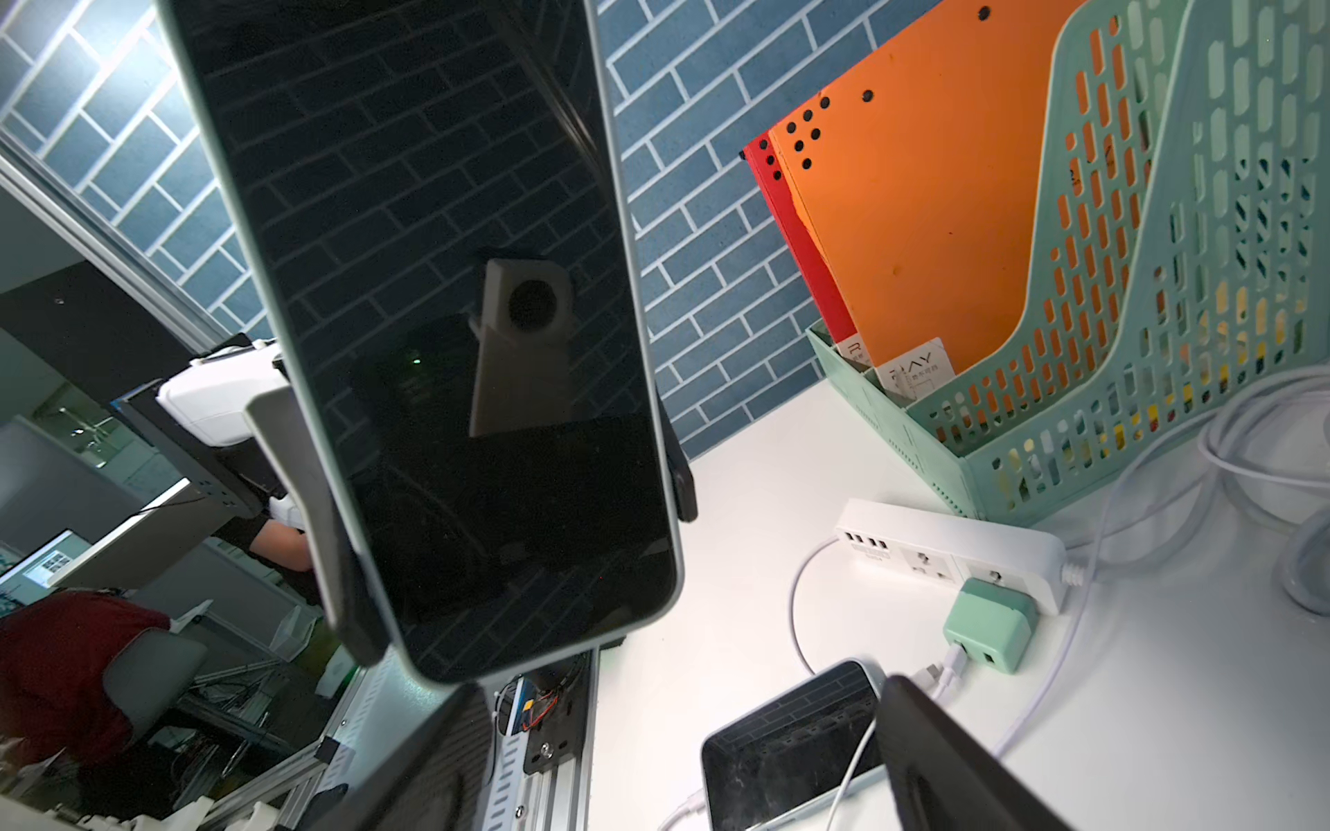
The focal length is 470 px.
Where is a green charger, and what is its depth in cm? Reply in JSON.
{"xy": [989, 632], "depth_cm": 29.9}
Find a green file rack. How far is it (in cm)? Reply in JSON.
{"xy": [1186, 323], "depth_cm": 29.9}
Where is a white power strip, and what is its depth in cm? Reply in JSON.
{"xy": [948, 546], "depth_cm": 33.1}
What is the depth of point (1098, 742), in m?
0.255
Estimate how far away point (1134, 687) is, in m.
0.263
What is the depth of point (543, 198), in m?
0.093
